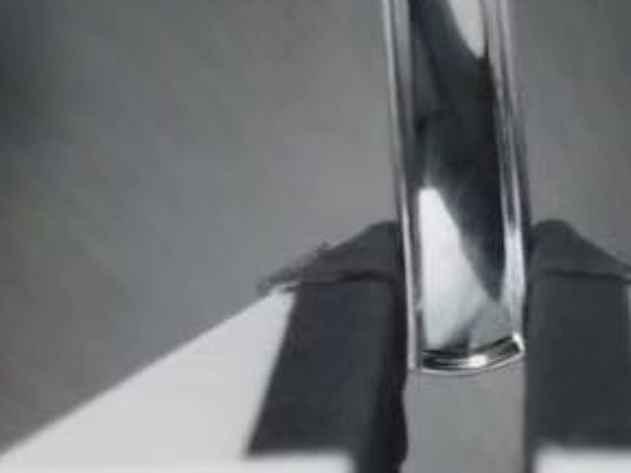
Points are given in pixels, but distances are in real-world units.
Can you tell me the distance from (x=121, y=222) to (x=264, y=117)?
0.041m

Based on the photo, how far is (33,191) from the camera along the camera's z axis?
12.50 inches

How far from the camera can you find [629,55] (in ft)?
0.815

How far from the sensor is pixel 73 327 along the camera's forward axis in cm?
30.8

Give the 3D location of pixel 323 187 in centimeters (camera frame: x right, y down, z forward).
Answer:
(0.2, -1.0, 27.6)

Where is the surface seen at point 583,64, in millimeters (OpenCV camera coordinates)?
(49, -32, 253)

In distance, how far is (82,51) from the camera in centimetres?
31.5

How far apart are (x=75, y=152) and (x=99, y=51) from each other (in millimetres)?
23

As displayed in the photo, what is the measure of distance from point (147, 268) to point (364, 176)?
55mm

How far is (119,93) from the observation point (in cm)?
30.7

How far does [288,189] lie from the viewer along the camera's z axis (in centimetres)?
28.0

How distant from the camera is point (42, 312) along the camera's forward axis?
31.3 centimetres

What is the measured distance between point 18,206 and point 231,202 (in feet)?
0.193

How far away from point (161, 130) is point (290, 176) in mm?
35

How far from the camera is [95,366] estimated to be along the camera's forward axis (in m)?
0.304

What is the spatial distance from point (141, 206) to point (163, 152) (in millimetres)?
13

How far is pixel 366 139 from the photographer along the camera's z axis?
10.73 inches

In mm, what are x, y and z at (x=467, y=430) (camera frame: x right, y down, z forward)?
(28, 36, 258)
